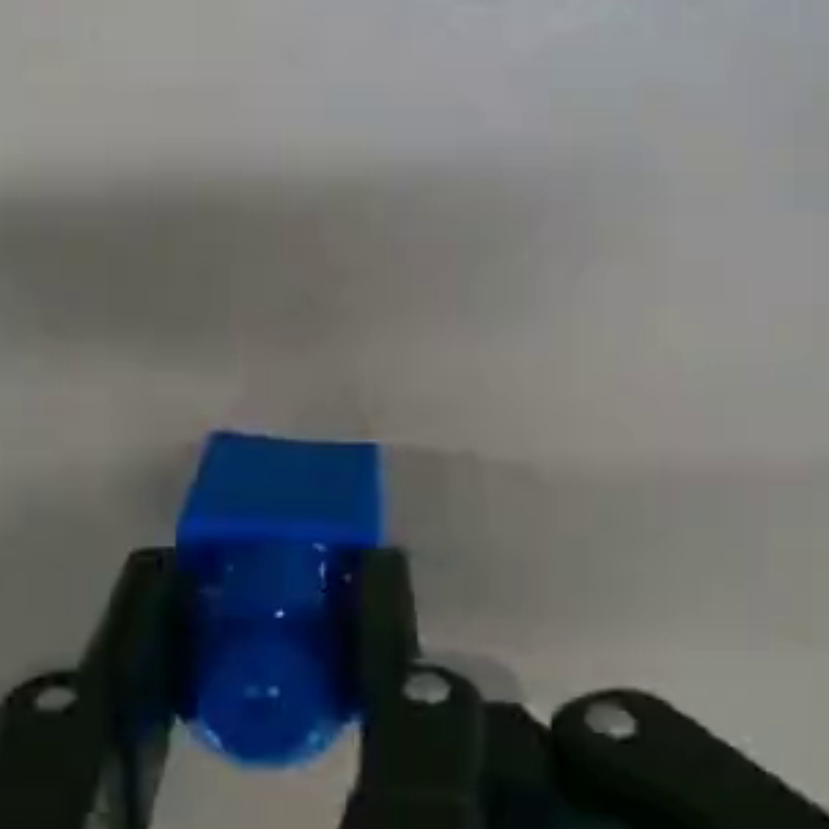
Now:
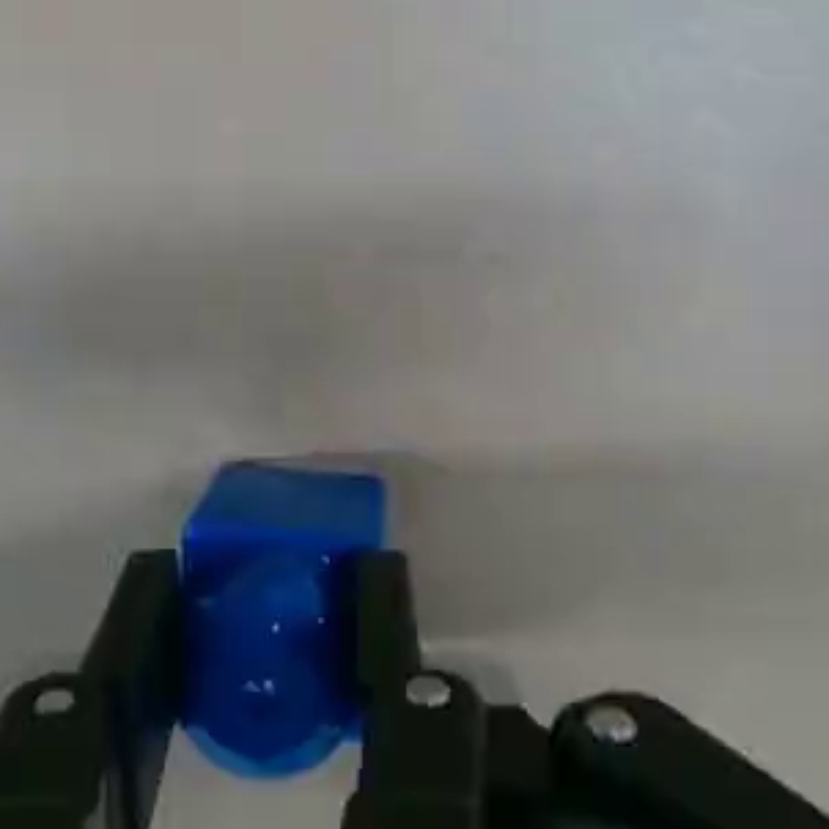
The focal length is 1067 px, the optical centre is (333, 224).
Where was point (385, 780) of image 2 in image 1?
on the gripper
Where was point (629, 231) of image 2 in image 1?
out of view
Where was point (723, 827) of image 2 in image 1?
on the gripper
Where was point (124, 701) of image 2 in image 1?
on the gripper
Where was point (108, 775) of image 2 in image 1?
on the gripper
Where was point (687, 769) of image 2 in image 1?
on the gripper
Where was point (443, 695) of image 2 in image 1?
on the gripper
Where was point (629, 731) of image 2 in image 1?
on the gripper
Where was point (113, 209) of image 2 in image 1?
out of view
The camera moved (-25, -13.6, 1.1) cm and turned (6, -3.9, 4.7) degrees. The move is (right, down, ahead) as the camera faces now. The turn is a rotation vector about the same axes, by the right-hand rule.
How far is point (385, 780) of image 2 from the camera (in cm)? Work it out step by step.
In image 1: it moves with the camera, so can't triangulate
Estimated depth: about 9.1 cm
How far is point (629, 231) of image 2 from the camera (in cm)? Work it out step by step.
In image 1: out of view, so can't triangulate
Estimated depth: about 18.5 cm
